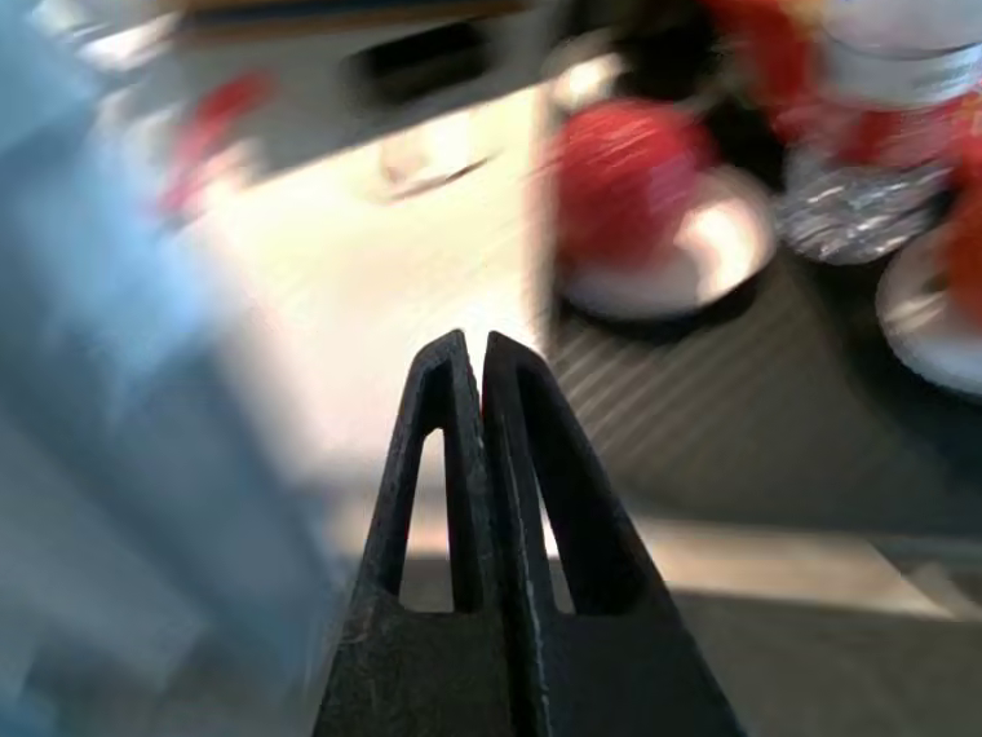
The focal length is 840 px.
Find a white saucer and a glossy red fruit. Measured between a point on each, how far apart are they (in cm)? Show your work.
White saucer: pixel (722, 250), depth ≈ 44.0 cm
Glossy red fruit: pixel (631, 146), depth ≈ 39.4 cm
Gap across the image ≈ 7.3 cm
Depth gap = 44.0 − 39.4 = 4.6 cm
Distance = √(gap across the image² + depth gap²) = √(7.3² + 4.6²) = 8.6 cm
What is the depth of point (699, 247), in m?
0.442
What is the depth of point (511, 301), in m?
0.457
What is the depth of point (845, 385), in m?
0.391
